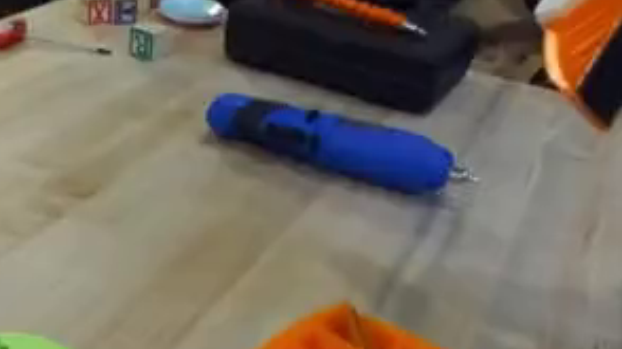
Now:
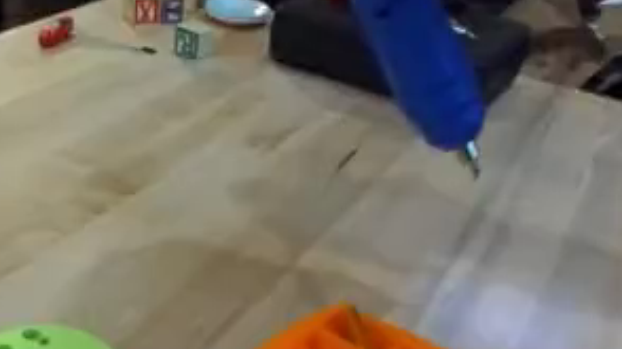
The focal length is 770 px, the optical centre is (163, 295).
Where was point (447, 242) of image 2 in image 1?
[405, 237]
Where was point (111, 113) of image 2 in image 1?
[67, 115]
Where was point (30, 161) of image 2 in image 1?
out of view
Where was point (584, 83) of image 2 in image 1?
[532, 76]
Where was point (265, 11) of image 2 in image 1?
[219, 11]
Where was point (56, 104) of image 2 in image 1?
[11, 108]
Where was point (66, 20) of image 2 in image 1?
[19, 22]
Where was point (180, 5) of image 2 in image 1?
[134, 5]
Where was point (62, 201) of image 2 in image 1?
[19, 206]
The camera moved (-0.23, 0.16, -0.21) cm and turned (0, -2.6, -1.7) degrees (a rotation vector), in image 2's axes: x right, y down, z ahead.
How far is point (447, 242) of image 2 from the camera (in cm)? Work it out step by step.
Match in image 1: (405, 237)
Lens distortion: small
With the camera's turn undone = (405, 237) rotated by (0, 2.6, 1.7) degrees = (446, 244)
Disparity in y = 244 - 242 = 2 px, too small to triangulate
Estimated depth ≈ 56.1 cm
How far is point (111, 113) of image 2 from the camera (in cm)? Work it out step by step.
Match in image 1: (67, 115)
Lens distortion: small
With the camera's turn undone = (67, 115) rotated by (0, 2.6, 1.7) degrees = (108, 114)
Disparity in x = 108 - 111 = -3 px, too small to triangulate
Estimated depth ≈ 69.8 cm
